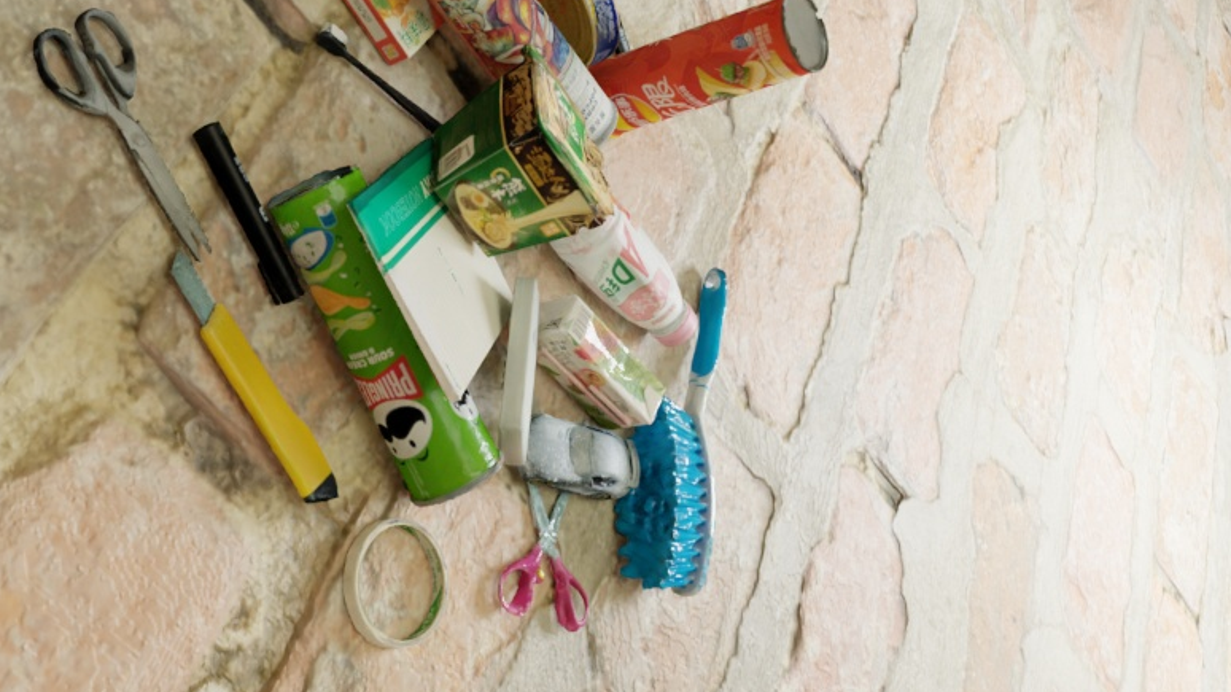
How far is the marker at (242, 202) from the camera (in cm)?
98.0
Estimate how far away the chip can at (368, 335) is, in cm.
100.6
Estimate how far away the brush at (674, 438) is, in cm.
123.8
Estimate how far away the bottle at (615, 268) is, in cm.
121.4
